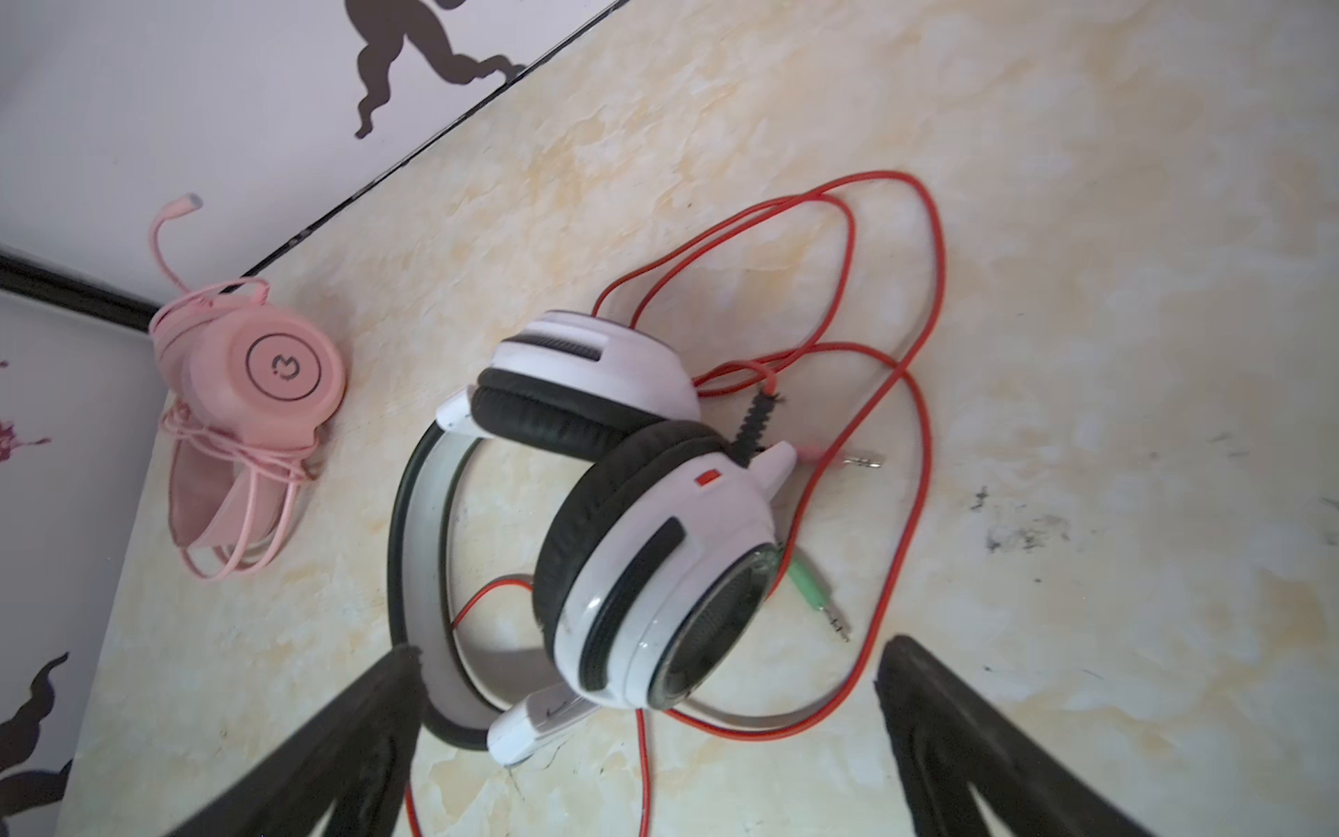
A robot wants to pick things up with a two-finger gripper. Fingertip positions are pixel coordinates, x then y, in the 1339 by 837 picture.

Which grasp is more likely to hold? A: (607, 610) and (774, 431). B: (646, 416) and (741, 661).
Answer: B

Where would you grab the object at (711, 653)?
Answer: [[631, 430], [720, 686]]

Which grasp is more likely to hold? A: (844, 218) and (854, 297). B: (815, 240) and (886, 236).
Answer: B

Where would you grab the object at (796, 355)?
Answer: [[805, 256], [896, 257]]

